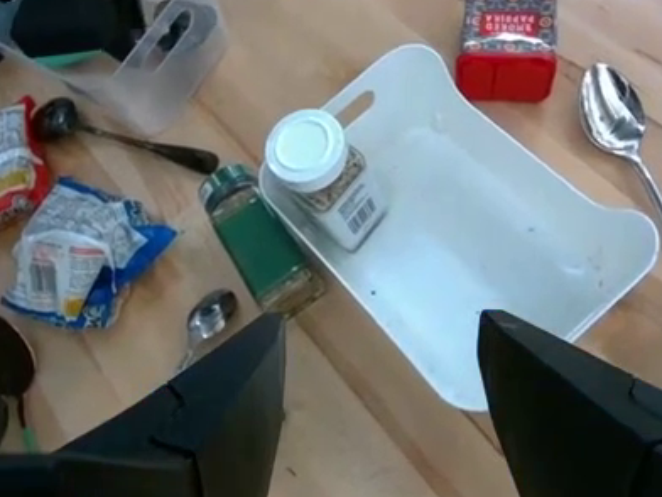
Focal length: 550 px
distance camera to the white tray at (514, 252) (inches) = 14.1
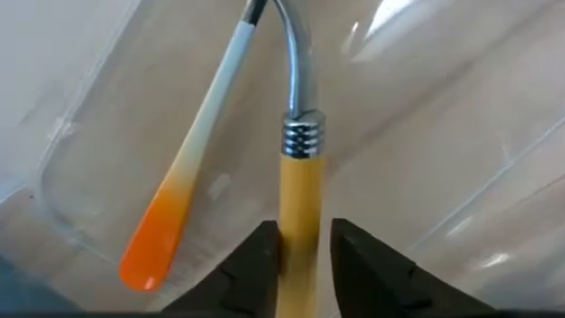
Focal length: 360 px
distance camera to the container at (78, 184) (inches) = 4.6
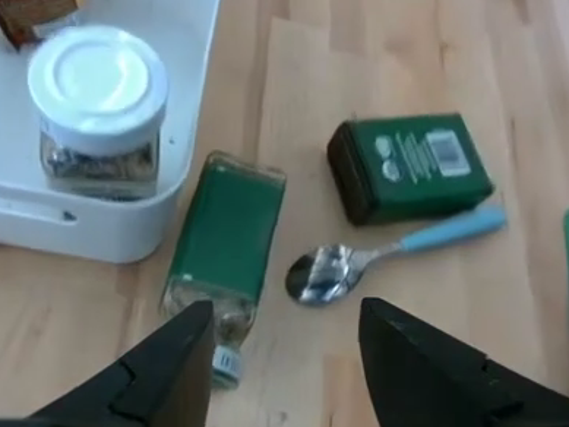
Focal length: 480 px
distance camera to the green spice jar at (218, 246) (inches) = 8.3
